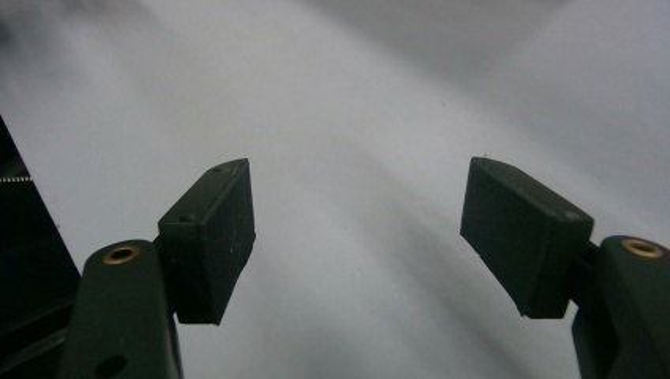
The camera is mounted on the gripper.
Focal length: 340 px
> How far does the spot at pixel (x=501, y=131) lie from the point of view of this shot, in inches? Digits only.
5.8
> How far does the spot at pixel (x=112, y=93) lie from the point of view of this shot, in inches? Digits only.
9.2
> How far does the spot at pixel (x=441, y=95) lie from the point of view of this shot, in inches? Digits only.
6.4
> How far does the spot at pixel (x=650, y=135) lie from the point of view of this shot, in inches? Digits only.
5.1
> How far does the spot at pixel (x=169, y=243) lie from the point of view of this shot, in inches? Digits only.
2.8
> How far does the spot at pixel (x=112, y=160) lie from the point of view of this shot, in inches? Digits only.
8.2
